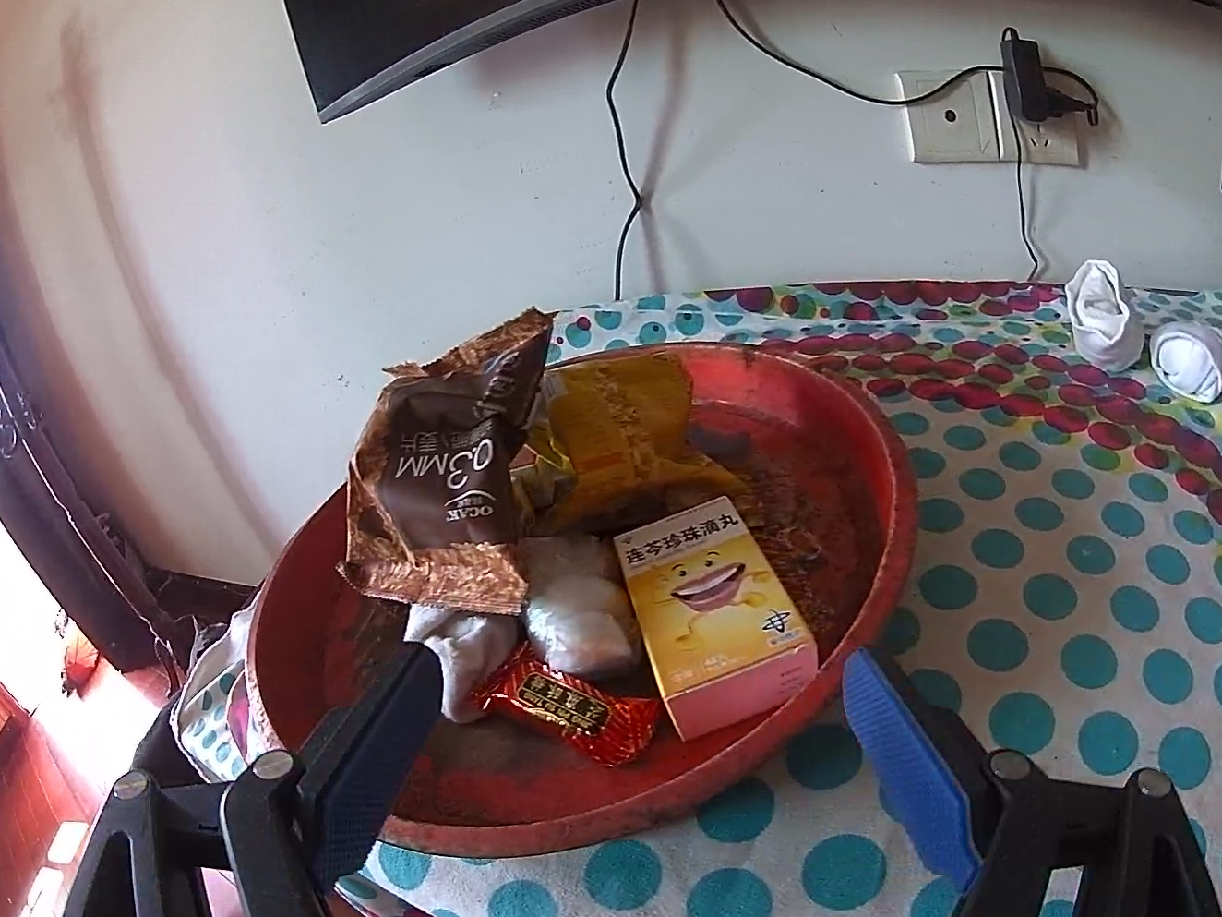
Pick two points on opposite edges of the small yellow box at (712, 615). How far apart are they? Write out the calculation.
Real size ≈ 5.0 cm
Opposite edges: (645, 641), (784, 588)
Size in the image = √((784 − 645)² + (641 − 588)²) = 149 px
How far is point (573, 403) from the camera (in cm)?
25.3
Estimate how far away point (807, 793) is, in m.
0.154
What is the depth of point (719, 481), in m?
0.256
